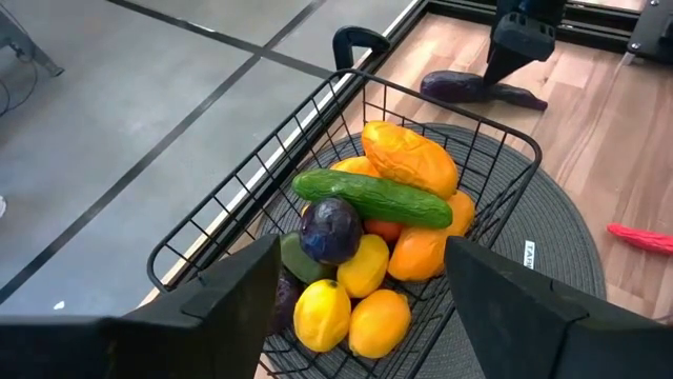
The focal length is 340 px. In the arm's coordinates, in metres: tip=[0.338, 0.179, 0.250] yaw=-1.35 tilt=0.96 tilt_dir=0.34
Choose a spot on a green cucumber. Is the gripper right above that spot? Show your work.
Green cucumber: pixel (374, 198)
Going straight down, the gripper lands at: (397, 366)
Error right in the image ≈ -0.006 m
Error up in the image ≈ 0.137 m
Image right, in the arm's axes = (cos(yaw), sin(yaw)) = (cos(-1.35), sin(-1.35)) = (0.219, -0.976)
Image up, in the arm's axes = (-sin(yaw), cos(yaw)) = (0.976, 0.219)
Move = error right × image right + error up × image up = -0.006 × (0.219, -0.976) + 0.137 × (0.976, 0.219) = (0.132, 0.036) m
Target = tip + move = (0.338, 0.179) + (0.132, 0.036) = (0.470, 0.215) m
Length of the move = √(0.132² + 0.036²) = 0.137 m
Lined up (within 0.02 m)? 0.137 ≥ 0.02, so no
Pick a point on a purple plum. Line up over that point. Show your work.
Purple plum: pixel (331, 228)
Going straight down, the gripper lands at: (397, 366)
Error right in the image ≈ -0.045 m
Error up in the image ≈ 0.099 m
Image right, in the arm's axes = (cos(yaw), sin(yaw)) = (cos(-1.35), sin(-1.35)) = (0.219, -0.976)
Image up, in the arm's axes = (-sin(yaw), cos(yaw)) = (0.976, 0.219)
Move = error right × image right + error up × image up = -0.045 × (0.219, -0.976) + 0.099 × (0.976, 0.219) = (0.087, 0.066) m
Target = tip + move = (0.338, 0.179) + (0.087, 0.066) = (0.425, 0.245) m
Length of the move = √(0.087² + 0.066²) = 0.109 m
Already lined up (within 0.02 m)? 0.109 ≥ 0.02, so no
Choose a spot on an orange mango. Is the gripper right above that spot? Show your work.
Orange mango: pixel (409, 156)
Going straight down, the gripper lands at: (397, 366)
Error right in the image ≈ 0.031 m
Error up in the image ≈ 0.163 m
Image right, in the arm's axes = (cos(yaw), sin(yaw)) = (cos(-1.35), sin(-1.35)) = (0.219, -0.976)
Image up, in the arm's axes = (-sin(yaw), cos(yaw)) = (0.976, 0.219)
Move = error right × image right + error up × image up = 0.031 × (0.219, -0.976) + 0.163 × (0.976, 0.219) = (0.166, 0.005) m
Target = tip + move = (0.338, 0.179) + (0.166, 0.005) = (0.504, 0.184) m
Length of the move = √(0.166² + 0.005²) = 0.166 m
Lined up (within 0.02 m)? 0.166 ≥ 0.02, so no
